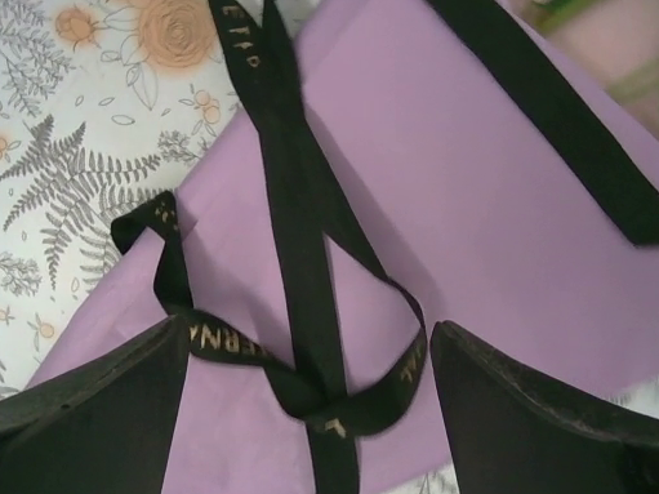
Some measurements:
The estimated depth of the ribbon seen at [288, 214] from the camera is 9.9 inches.
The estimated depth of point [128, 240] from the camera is 10.5 inches.
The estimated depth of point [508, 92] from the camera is 9.7 inches.
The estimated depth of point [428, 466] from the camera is 10.7 inches.
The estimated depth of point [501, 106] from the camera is 9.8 inches.
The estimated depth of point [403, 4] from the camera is 9.7 inches.
